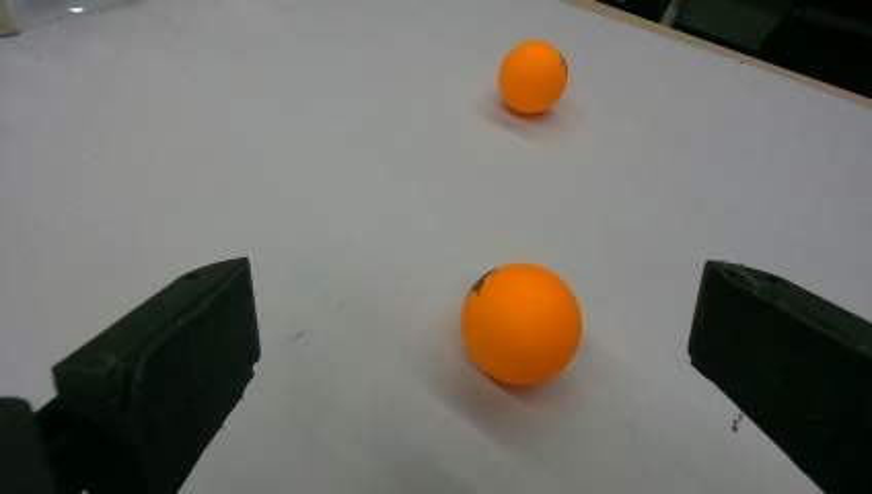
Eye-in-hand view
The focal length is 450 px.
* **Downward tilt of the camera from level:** 49°
